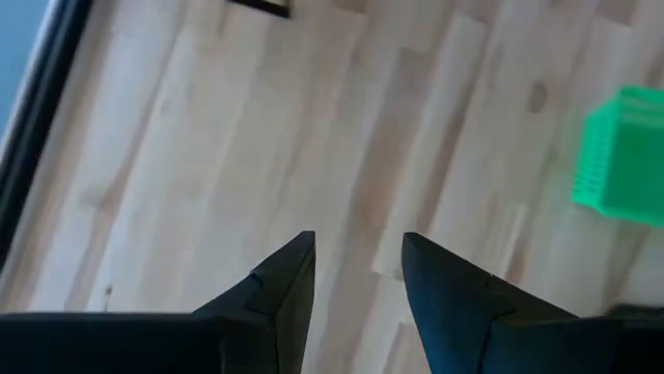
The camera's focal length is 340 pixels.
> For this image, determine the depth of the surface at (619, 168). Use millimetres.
Around 340 millimeters
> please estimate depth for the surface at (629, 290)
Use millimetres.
Around 341 millimeters
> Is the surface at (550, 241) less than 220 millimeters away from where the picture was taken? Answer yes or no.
No
